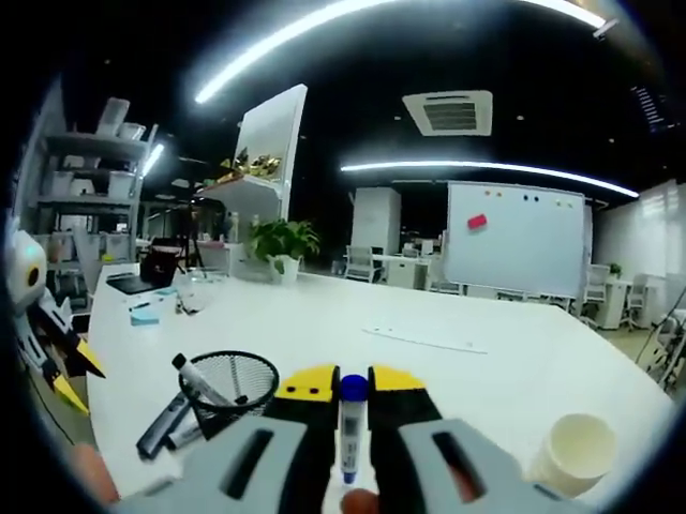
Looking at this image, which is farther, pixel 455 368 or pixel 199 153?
pixel 199 153

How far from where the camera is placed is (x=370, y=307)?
0.737m

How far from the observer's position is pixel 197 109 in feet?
7.078

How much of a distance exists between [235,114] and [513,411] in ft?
12.340

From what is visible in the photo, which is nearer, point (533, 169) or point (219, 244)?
point (219, 244)

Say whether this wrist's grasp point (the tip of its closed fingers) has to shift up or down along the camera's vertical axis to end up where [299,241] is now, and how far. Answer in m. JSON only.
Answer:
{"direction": "up", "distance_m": 0.127}

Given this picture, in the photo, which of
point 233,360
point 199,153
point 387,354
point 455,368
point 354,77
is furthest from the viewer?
point 199,153

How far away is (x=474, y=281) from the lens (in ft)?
3.714

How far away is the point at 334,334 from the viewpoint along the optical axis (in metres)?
0.496

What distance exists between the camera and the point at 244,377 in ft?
0.610

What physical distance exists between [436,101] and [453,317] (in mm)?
2206

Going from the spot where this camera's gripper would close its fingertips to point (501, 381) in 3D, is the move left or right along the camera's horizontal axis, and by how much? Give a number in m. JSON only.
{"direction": "right", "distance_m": 0.239}

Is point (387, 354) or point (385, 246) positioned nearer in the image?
point (387, 354)

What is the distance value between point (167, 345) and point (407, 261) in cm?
312.4

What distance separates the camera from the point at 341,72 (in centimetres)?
173.7

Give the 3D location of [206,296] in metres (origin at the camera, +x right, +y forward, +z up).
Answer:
(-0.504, 0.650, -0.133)

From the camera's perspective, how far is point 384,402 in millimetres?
69

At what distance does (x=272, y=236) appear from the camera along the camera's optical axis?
95.4 centimetres

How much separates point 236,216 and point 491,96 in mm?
2445

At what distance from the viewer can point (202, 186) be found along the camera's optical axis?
131.8 centimetres

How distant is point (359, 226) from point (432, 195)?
7.112 ft

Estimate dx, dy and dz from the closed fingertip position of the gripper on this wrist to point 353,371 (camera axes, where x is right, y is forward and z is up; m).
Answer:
(-0.011, 0.218, -0.136)

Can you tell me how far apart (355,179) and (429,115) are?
3.829 metres

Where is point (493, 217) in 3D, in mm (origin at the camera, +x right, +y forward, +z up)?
(779, 1069, 219)

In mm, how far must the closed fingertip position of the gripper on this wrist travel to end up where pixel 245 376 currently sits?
147

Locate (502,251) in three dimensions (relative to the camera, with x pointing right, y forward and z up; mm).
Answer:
(815, 1046, 34)

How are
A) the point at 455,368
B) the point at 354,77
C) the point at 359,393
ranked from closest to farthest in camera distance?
the point at 359,393, the point at 455,368, the point at 354,77
